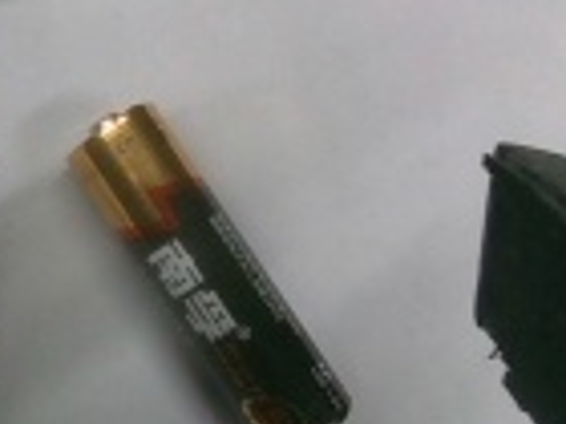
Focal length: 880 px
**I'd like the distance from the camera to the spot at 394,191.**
About 14.3 centimeters

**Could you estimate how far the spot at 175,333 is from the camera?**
About 12.3 centimeters

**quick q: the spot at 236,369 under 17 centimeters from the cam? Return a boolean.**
True

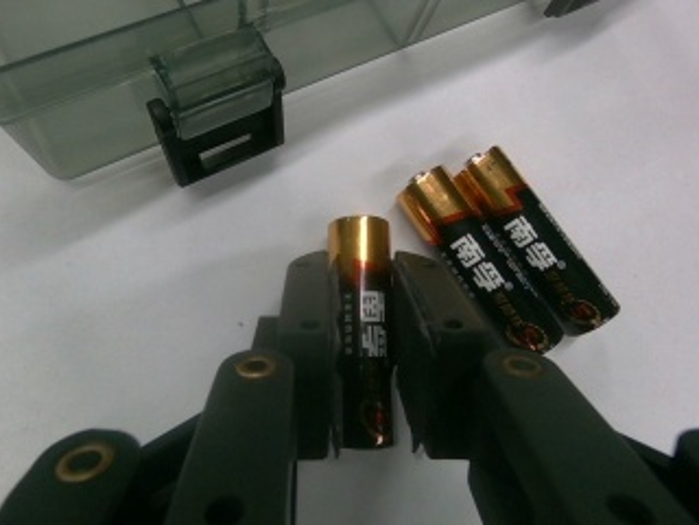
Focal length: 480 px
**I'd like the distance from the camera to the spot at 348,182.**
About 12.1 centimeters

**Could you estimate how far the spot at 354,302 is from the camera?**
About 9.2 centimeters

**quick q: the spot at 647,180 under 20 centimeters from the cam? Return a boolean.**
True

